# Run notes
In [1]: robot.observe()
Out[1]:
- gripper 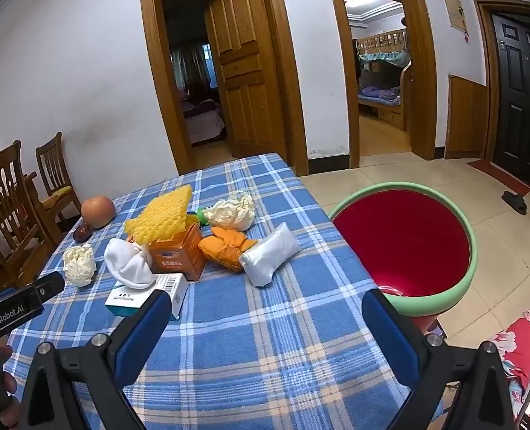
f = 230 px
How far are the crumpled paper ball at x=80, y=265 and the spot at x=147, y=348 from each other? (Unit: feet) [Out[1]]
0.9 feet.
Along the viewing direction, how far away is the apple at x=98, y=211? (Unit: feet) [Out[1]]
1.2 feet.
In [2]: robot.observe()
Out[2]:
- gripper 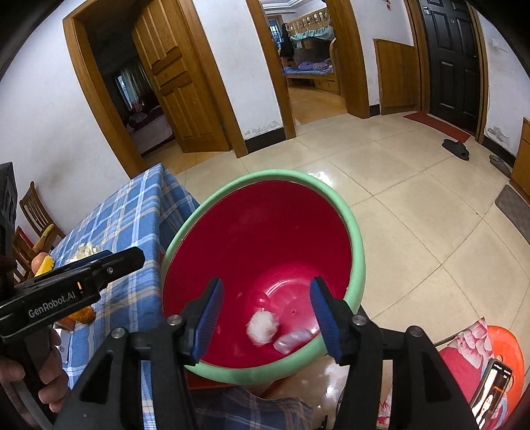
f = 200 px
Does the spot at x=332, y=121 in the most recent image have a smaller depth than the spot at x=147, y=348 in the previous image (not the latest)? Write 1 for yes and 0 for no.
0
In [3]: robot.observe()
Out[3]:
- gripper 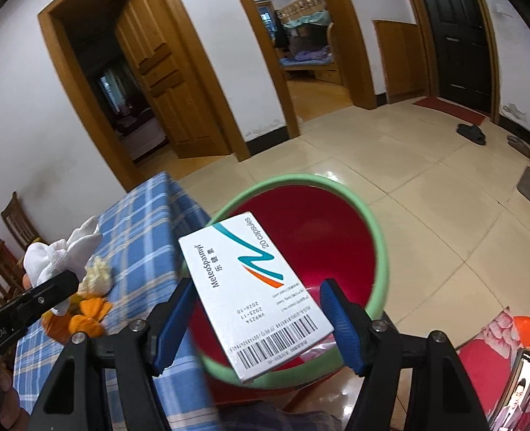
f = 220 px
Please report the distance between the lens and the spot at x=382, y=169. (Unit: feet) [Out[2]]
3.5 feet.
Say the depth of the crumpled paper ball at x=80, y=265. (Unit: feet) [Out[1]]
0.8 feet.
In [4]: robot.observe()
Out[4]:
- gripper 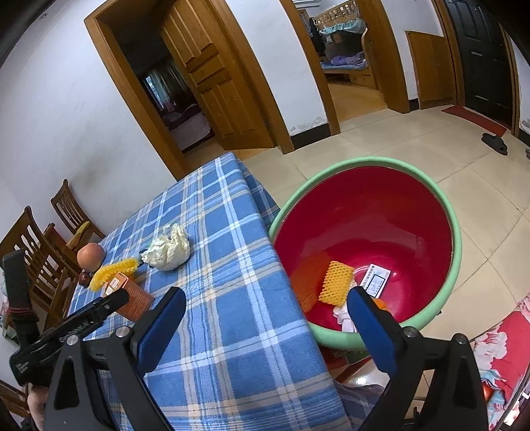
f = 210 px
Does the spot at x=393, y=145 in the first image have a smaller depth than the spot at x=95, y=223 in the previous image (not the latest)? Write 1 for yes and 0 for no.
0
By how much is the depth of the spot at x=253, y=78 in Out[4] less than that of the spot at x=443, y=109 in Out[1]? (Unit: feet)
0.9 feet.
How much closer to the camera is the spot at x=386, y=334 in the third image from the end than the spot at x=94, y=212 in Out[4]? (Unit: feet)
4.8 feet.
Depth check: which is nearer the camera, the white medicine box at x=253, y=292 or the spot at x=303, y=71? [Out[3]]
The white medicine box at x=253, y=292.
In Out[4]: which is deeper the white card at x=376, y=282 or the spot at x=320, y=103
The spot at x=320, y=103.
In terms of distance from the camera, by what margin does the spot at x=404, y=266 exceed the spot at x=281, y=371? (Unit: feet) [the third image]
1.8 feet.
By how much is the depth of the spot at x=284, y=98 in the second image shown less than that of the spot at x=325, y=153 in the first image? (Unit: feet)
1.1 feet.
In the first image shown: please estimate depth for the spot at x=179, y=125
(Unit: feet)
4.9 feet.
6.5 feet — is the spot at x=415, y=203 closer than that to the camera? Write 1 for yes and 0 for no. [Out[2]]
1
